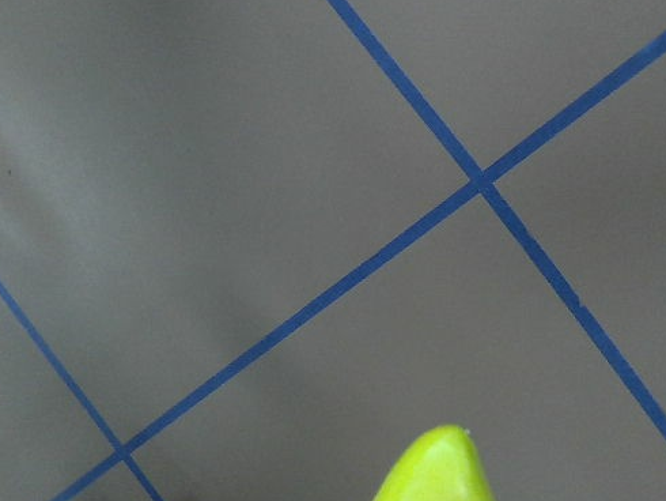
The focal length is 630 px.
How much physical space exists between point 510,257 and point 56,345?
406 millimetres

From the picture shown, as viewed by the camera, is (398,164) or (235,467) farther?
(235,467)

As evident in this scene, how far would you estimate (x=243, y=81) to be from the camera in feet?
1.493

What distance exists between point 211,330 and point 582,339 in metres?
0.282

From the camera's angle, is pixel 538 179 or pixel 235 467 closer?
pixel 538 179

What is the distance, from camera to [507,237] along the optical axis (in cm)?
41.0

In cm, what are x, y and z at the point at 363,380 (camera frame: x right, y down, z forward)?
(2.3, 9.8, 47.1)

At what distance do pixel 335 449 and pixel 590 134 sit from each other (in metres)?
0.300

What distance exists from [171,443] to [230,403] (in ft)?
0.248

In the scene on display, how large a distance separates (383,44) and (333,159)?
0.279ft

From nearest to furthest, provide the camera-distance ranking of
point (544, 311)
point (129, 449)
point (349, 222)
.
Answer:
1. point (544, 311)
2. point (349, 222)
3. point (129, 449)

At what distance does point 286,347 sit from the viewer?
1.604 ft

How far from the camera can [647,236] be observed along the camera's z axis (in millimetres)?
379

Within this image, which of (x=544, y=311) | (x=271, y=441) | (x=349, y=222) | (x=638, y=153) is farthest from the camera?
(x=271, y=441)

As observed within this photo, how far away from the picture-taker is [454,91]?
0.403 metres

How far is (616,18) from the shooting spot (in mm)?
361

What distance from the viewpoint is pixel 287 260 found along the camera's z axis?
1.552ft

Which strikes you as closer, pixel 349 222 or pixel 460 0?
pixel 460 0

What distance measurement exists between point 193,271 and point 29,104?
0.641ft

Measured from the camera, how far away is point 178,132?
0.483 meters

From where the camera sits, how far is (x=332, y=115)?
1.432 ft

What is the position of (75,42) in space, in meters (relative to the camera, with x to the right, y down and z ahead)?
(-0.200, -0.161, 0.500)

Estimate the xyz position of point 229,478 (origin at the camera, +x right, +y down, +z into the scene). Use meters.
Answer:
(-0.088, 0.193, 0.536)
